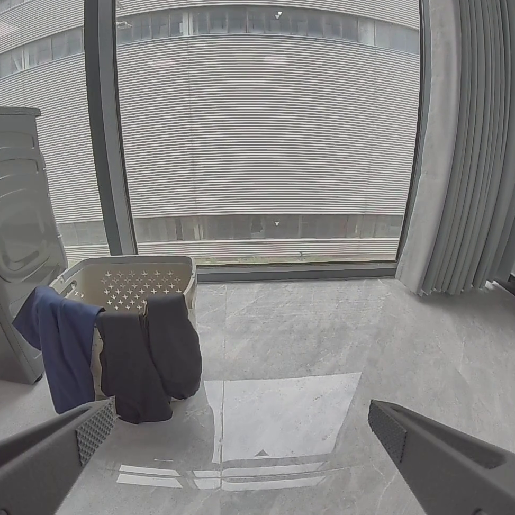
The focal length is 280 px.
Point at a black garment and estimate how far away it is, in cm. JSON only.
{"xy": [175, 349], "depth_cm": 57.0}
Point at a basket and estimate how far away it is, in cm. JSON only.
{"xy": [118, 283], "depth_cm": 81.6}
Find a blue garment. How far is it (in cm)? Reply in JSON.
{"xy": [55, 323], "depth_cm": 54.5}
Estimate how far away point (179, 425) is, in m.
0.653
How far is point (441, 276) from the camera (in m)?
1.103
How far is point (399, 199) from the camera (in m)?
1.276
